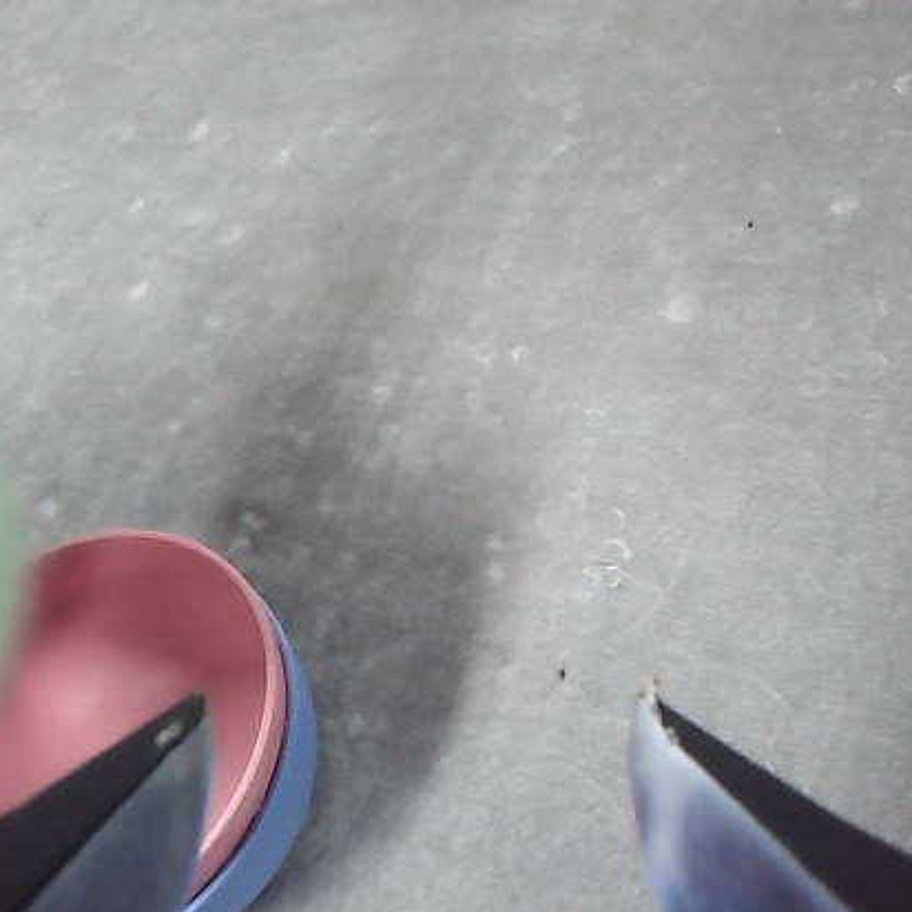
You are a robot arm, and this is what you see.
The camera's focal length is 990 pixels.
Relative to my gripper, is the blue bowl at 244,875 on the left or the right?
left
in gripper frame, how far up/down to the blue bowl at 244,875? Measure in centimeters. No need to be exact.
15 cm down
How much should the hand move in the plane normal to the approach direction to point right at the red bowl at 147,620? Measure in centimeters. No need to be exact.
11 cm left, 10 cm down
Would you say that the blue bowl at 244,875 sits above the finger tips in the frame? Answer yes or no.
no
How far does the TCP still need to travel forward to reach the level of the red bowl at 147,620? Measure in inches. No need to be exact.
9 in
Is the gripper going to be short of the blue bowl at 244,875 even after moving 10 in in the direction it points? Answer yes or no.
no
